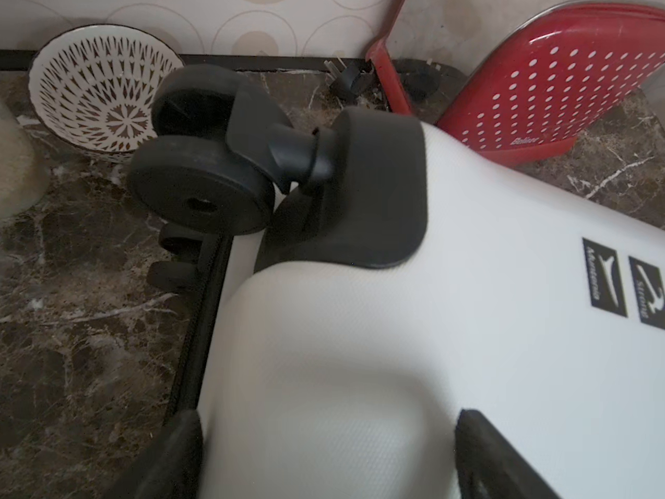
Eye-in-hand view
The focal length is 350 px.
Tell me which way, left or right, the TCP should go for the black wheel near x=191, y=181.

Left

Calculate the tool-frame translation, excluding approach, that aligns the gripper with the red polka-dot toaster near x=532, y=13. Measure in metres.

Right by 0.163 m, up by 0.105 m

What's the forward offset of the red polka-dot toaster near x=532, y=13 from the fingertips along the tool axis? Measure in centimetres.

26.1 cm

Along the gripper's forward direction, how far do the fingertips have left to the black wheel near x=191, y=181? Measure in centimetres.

4.6 cm

